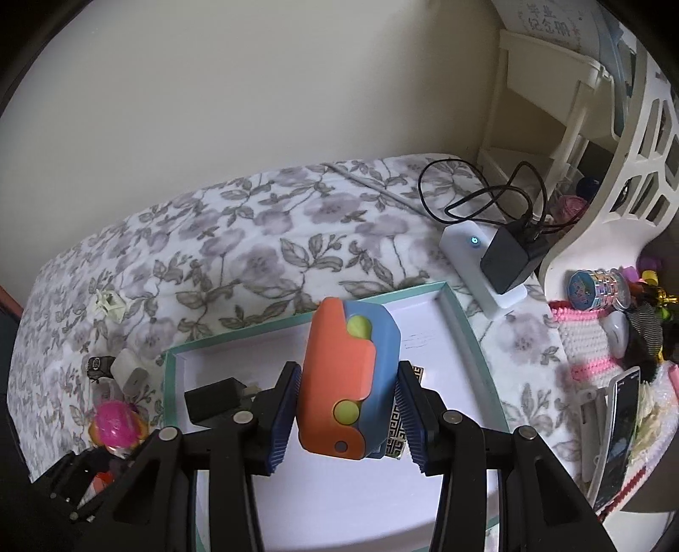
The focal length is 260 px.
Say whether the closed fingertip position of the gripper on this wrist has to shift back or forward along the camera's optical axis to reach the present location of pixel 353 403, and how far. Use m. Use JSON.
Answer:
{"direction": "back", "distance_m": 0.030}

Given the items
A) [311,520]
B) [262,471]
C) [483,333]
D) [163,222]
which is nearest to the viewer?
[262,471]

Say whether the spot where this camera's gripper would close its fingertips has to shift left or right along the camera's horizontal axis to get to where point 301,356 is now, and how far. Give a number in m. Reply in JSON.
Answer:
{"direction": "left", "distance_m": 0.041}

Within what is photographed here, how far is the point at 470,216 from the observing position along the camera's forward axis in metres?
0.312

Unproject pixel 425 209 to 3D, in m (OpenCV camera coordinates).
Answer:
(0.105, -0.115, 0.310)

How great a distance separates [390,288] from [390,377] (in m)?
0.177

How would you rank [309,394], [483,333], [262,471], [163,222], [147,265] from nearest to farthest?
[262,471], [309,394], [483,333], [147,265], [163,222]

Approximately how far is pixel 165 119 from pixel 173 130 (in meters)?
0.030

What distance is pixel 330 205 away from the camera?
0.346 m

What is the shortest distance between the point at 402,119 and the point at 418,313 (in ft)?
1.189

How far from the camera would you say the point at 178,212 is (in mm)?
381

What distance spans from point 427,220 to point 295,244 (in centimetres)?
17.3

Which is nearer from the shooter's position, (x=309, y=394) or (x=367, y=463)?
(x=309, y=394)

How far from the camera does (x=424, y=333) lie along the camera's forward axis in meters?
0.245

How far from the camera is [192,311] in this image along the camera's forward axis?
276 millimetres

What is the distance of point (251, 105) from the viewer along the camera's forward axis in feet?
1.062

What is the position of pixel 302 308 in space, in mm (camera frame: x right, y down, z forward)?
(-43, 10, 270)

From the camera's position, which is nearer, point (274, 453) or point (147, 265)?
point (274, 453)

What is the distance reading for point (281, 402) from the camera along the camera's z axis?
8.6 cm

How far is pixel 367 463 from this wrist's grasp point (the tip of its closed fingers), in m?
0.120

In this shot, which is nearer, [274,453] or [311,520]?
[274,453]

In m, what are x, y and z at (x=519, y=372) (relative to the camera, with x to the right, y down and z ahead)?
(0.179, 0.075, 0.216)

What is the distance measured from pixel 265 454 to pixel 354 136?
18.86 inches

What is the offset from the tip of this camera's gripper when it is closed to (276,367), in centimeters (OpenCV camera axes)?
(-6.5, 2.9, 10.8)

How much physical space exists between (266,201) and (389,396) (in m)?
0.347

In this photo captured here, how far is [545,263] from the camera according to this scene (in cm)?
25.6

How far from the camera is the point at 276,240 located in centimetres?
31.9
